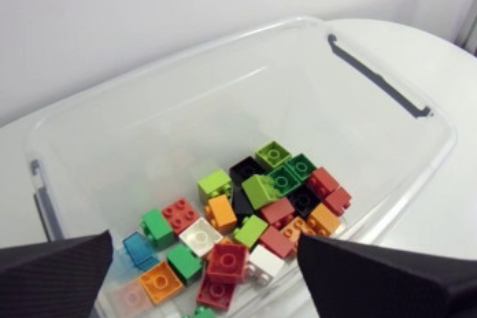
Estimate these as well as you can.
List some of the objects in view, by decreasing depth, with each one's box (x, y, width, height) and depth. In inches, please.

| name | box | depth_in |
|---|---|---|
| green toy brick | [255, 141, 36, 29] | 14.4 |
| green toy brick | [267, 163, 35, 34] | 13.3 |
| red toy brick | [307, 167, 32, 32] | 12.8 |
| red toy brick | [162, 199, 37, 35] | 12.6 |
| red toy brick | [322, 186, 29, 31] | 12.3 |
| orange toy brick | [204, 195, 33, 39] | 12.1 |
| green toy brick | [241, 175, 40, 35] | 12.1 |
| red toy brick | [260, 197, 35, 32] | 12.0 |
| orange toy brick | [307, 203, 33, 33] | 11.8 |
| green toy brick | [140, 208, 35, 41] | 11.7 |
| green toy brick | [233, 215, 36, 33] | 11.7 |
| red toy brick | [258, 226, 35, 32] | 11.4 |
| red toy brick | [206, 244, 42, 40] | 11.2 |
| orange toy brick | [137, 260, 45, 44] | 10.9 |
| green toy brick | [166, 244, 37, 40] | 10.8 |
| red toy brick | [196, 276, 40, 35] | 10.5 |

